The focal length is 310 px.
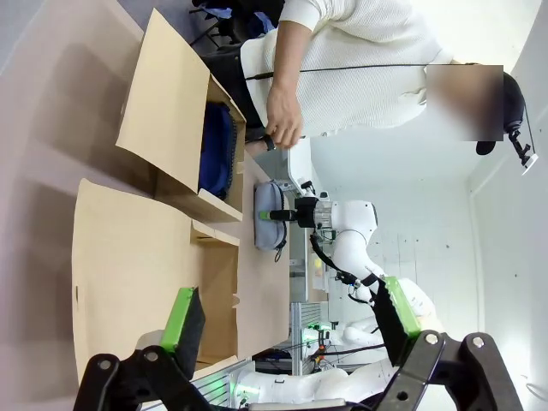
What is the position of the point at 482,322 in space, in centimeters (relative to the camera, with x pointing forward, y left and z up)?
(305.2, -257.6, -138.8)

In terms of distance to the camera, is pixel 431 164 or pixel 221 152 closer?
pixel 221 152

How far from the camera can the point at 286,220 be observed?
91.4cm

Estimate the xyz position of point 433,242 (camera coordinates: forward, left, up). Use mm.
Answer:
(3548, -2011, -412)

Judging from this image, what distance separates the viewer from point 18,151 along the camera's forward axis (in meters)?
0.25

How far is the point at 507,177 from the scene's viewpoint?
2851 mm

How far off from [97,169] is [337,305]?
10.182 ft

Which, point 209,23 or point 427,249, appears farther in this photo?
point 427,249

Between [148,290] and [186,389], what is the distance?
0.29 m

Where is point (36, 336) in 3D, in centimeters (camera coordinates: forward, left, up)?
(25.2, 26.4, -14.0)

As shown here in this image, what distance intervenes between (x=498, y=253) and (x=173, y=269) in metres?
3.81

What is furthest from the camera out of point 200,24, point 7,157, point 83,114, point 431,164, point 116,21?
point 431,164

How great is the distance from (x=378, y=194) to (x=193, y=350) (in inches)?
160.17

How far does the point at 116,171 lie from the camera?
410 mm

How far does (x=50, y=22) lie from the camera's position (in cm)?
26.9

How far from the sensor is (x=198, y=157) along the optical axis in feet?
1.58

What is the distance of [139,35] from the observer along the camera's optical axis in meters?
0.45

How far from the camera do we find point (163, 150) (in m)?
0.38

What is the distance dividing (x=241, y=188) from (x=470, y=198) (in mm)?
4000

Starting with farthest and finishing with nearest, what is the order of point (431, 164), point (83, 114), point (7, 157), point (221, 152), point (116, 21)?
point (431, 164) > point (221, 152) > point (116, 21) > point (83, 114) > point (7, 157)

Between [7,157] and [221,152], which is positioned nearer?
[7,157]

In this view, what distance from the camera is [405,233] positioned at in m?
3.68

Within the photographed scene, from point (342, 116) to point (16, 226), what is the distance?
32.38 inches
